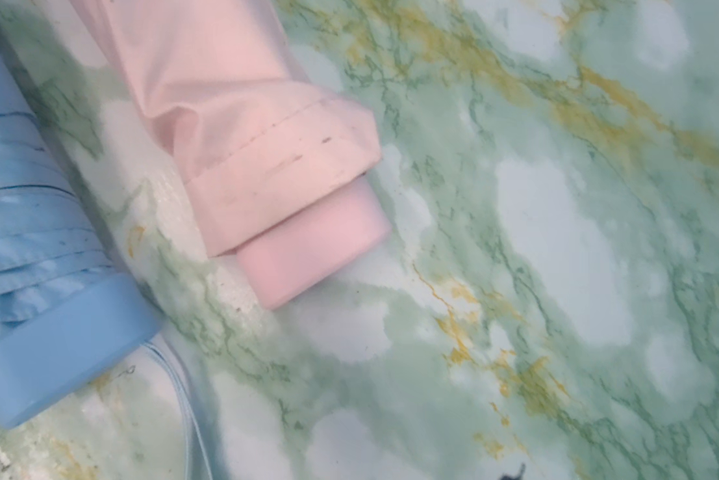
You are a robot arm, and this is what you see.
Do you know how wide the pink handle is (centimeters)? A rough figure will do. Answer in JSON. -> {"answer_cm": 2}
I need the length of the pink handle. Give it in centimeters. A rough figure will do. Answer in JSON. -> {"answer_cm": 5}
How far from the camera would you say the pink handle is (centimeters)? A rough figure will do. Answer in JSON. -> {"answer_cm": 15}
